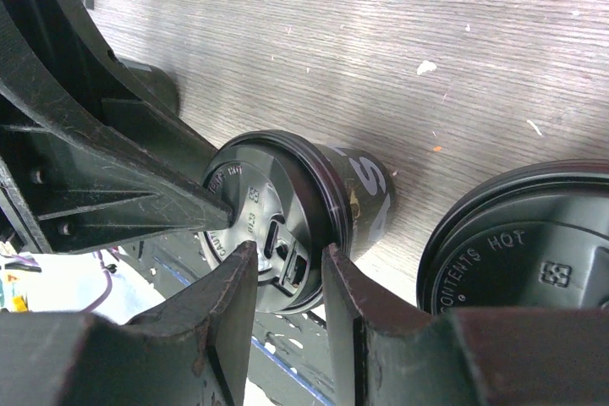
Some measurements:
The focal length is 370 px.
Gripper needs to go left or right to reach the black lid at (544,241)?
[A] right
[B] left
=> A
